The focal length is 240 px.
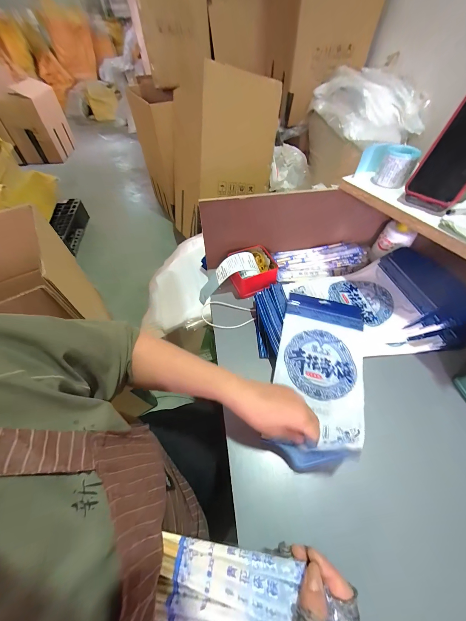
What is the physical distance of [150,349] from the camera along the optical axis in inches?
13.61

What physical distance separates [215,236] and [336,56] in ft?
3.734

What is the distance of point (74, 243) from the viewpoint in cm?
165.0

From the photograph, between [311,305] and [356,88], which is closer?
[311,305]

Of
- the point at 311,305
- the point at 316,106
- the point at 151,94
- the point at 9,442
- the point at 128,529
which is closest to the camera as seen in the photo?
the point at 9,442

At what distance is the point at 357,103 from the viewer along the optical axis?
876 millimetres

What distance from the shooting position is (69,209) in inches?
64.15

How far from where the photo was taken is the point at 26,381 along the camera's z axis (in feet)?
0.621

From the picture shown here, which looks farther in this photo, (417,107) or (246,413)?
(417,107)

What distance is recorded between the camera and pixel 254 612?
215 millimetres

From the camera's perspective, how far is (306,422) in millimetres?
307

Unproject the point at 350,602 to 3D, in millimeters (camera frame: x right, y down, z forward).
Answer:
(104, 259, 209)

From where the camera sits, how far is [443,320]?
44.6 cm

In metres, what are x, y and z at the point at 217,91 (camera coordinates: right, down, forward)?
(-0.063, -0.862, 0.927)

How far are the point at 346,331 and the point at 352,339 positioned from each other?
1.7 cm

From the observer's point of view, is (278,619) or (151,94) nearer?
(278,619)

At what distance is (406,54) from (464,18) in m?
0.178

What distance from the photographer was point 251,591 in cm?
22.2

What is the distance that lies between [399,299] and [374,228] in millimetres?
208

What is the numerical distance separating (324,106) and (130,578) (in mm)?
1475

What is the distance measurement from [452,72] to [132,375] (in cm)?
170.4

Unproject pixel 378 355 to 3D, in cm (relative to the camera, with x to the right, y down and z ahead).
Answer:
(27.7, 8.5, 44.7)

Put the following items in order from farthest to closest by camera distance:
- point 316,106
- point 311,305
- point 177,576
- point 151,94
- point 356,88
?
1. point 151,94
2. point 316,106
3. point 356,88
4. point 311,305
5. point 177,576
